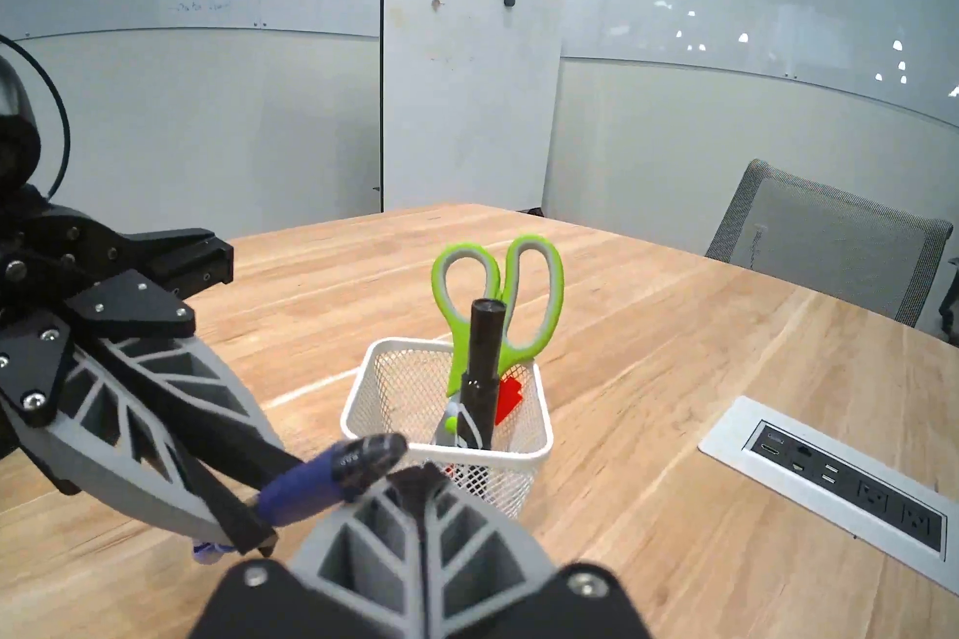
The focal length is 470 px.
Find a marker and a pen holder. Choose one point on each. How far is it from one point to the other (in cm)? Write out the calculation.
Marker: pixel (349, 468), depth ≈ 9.2 cm
Pen holder: pixel (397, 394), depth ≈ 29.1 cm
Difference across the image ≈ 0.4 cm
Depth difference = 29.1 − 9.2 = 19.9 cm
Total distance = √(difference across the image² + depth difference²) = √(0.4² + 19.9²) = 19.9 cm
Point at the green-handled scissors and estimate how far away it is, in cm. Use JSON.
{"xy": [522, 354], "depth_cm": 26.1}
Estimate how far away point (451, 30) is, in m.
2.033
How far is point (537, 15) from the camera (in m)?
2.285
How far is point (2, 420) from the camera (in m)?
0.133
